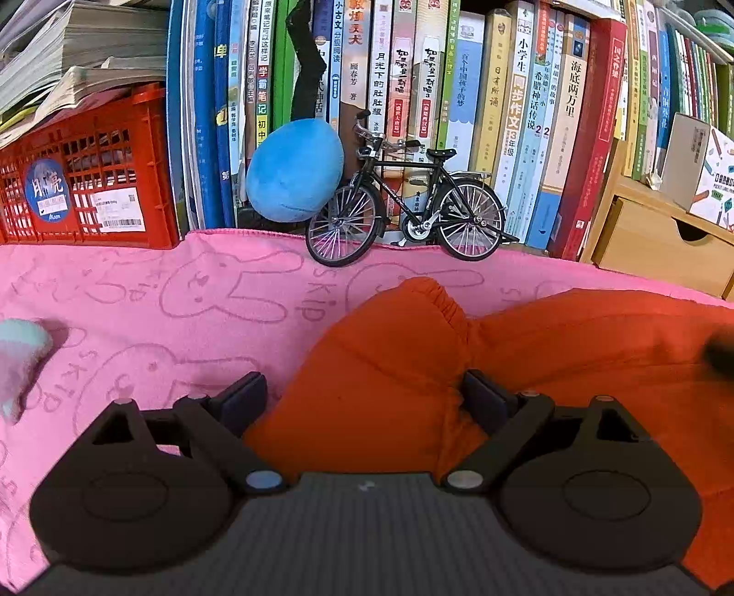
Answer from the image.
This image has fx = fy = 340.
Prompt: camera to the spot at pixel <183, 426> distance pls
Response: 0.074 metres

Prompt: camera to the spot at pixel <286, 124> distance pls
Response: 0.207 metres

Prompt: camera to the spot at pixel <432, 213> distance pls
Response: 0.254 metres

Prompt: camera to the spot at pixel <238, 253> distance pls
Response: 0.245 metres

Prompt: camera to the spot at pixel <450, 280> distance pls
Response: 0.237 metres

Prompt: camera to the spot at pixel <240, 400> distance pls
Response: 0.105 metres

